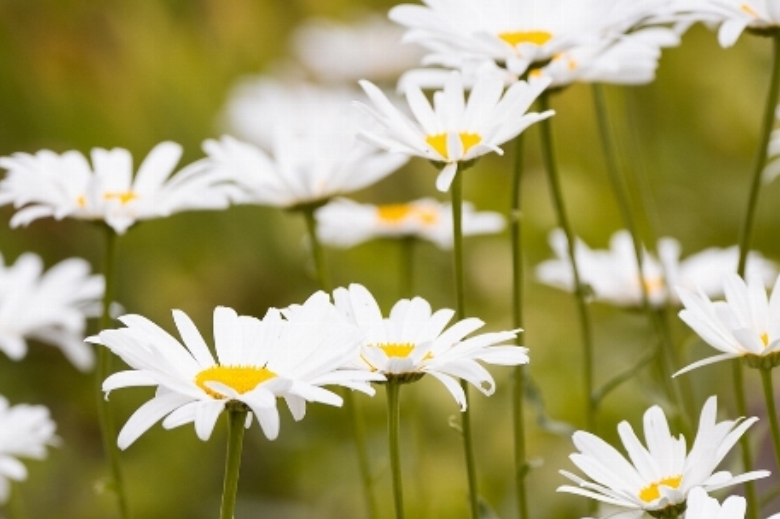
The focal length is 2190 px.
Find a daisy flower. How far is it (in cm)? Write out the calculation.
Location: (236, 367)
Edge pixels: (106, 381), (355, 350)
Apparent size = sqrt((355 - 106)^2 + (381 - 350)^2) = 251 px
True size: about 7.0 cm
Depth = focal length * true size / apparent size = 2190 * 7.0 / 251 = 61.1 cm
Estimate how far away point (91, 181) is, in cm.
71.2
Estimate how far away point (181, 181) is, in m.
0.736
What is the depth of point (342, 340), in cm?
61.5
